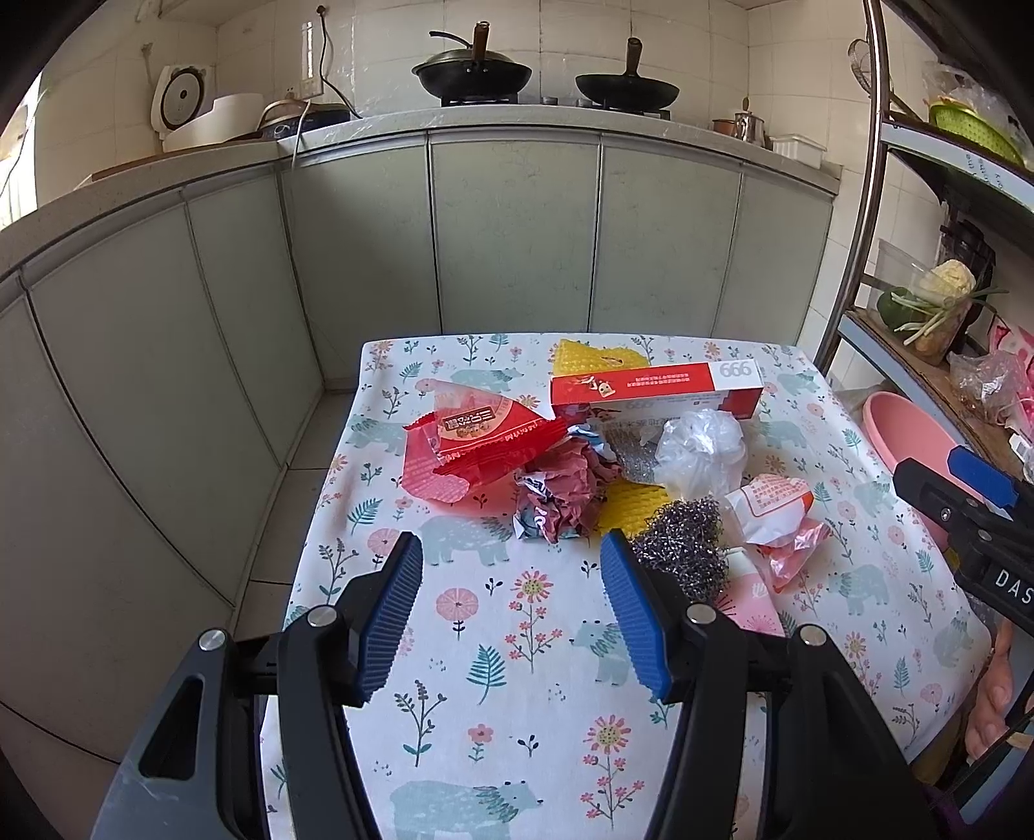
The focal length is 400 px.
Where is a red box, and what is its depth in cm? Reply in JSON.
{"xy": [730, 386], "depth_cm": 21.6}
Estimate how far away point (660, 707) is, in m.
0.15
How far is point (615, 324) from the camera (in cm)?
104.9
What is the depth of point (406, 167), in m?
0.73
